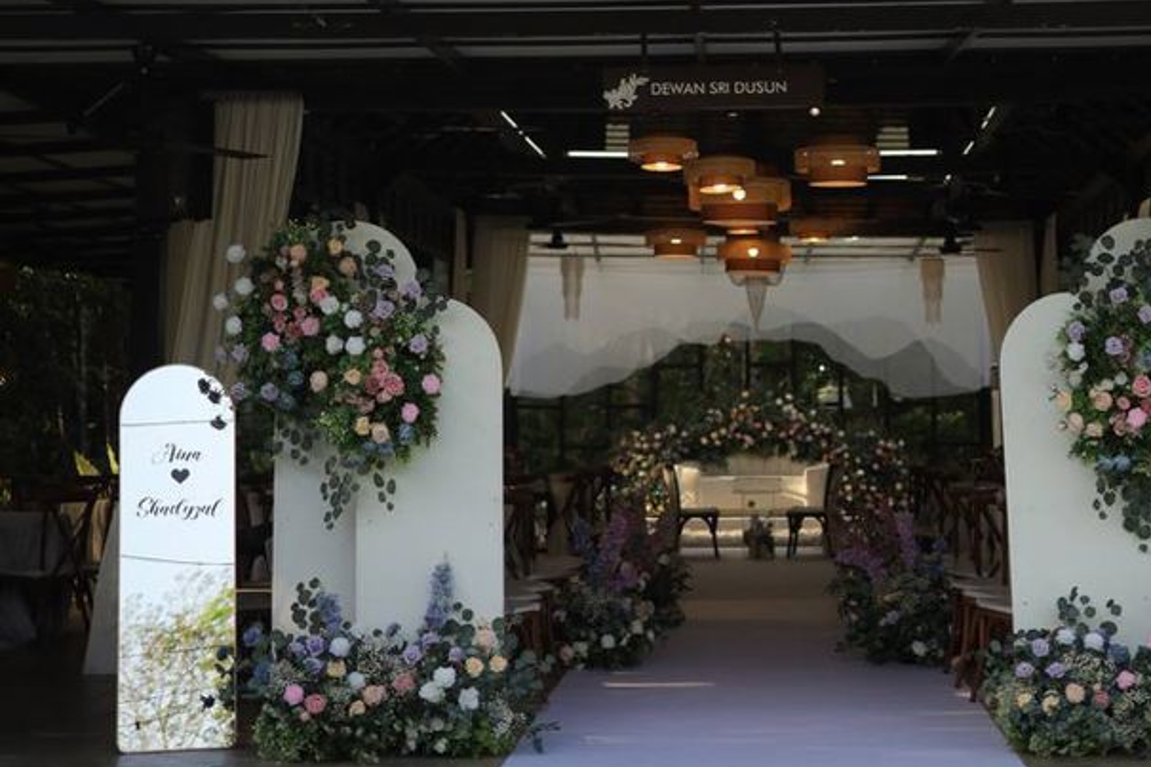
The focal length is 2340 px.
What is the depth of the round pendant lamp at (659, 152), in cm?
1123.4
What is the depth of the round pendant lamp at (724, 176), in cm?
1149.2
